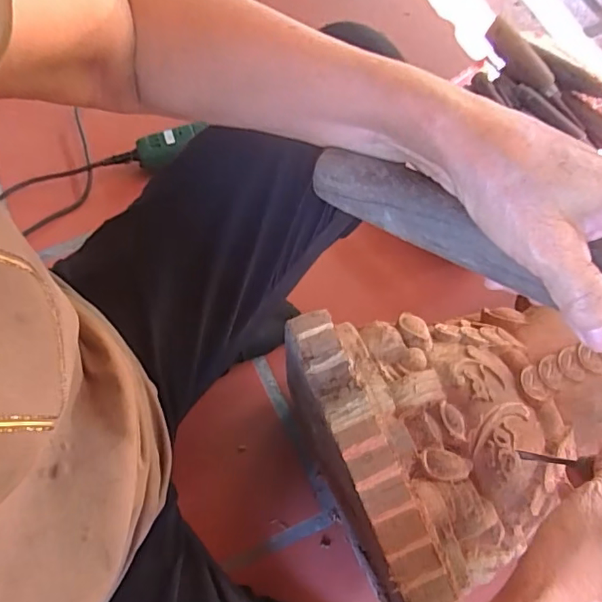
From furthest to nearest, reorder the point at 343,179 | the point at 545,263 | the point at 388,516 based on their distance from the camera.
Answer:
the point at 388,516 > the point at 343,179 > the point at 545,263

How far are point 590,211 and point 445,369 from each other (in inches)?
9.85

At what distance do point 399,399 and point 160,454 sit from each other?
214 mm

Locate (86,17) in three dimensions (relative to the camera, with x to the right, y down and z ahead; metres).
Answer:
(-0.107, -0.137, 0.274)

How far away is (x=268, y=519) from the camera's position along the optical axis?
57.9 cm

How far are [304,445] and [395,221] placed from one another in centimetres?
40.9

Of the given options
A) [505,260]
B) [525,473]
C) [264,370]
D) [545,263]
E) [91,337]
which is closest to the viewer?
[545,263]

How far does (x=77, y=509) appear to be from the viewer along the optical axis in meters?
0.255

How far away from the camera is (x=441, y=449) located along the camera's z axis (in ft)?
1.378

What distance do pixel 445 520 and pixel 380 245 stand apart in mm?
420

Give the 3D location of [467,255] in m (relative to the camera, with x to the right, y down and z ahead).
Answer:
(0.089, -0.021, 0.272)

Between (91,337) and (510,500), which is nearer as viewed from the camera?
(91,337)

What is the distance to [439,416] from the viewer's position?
17.17 inches

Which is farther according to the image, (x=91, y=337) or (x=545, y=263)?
(x=91, y=337)

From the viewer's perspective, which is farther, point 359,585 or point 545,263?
point 359,585

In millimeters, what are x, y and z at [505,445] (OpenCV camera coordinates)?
(179, 129, 418)

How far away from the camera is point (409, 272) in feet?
2.331

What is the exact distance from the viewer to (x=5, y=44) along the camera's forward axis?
0.241m

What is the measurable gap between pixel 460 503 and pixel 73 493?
30.5 centimetres

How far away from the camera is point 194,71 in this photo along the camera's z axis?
30.1 centimetres

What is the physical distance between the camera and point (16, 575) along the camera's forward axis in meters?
0.217

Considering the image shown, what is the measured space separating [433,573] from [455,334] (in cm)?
22.5

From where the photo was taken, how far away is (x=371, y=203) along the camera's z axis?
0.943ft
